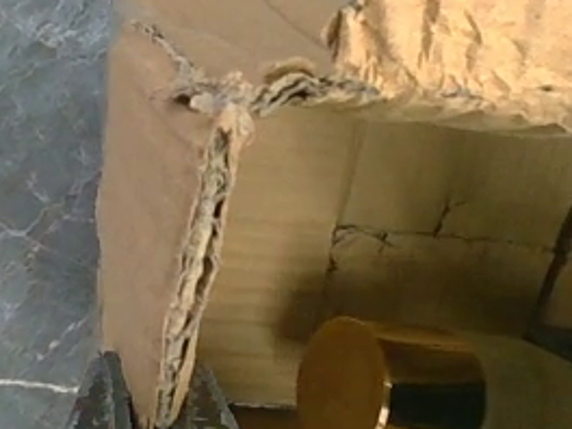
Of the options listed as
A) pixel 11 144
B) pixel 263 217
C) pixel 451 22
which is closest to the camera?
pixel 451 22

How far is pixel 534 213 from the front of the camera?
30.2cm

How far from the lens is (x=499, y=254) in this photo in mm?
305

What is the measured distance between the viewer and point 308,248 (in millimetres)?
286

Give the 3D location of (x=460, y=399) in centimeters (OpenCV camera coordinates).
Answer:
(5.1, 5.5, 25.5)

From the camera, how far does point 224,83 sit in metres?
0.101

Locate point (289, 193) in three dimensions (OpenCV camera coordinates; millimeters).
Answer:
(0, -6, 281)

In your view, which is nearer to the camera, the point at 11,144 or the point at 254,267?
the point at 254,267

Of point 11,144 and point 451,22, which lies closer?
point 451,22

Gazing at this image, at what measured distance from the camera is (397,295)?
29.7 centimetres

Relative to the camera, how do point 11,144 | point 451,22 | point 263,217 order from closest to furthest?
point 451,22 < point 263,217 < point 11,144

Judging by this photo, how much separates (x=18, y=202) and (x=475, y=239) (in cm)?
16.7

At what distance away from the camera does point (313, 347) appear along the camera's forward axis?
279 mm

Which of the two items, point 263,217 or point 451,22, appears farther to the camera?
point 263,217

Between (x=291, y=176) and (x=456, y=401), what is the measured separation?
0.283ft

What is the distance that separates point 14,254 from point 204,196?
0.237m

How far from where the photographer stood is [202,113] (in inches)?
3.89

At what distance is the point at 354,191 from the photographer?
285 mm

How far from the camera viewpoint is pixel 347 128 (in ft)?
0.913

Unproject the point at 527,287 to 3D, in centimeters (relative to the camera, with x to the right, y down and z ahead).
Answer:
(8.4, 2.6, 31.1)

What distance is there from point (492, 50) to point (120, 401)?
2.64 inches

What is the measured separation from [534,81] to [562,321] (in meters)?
0.225
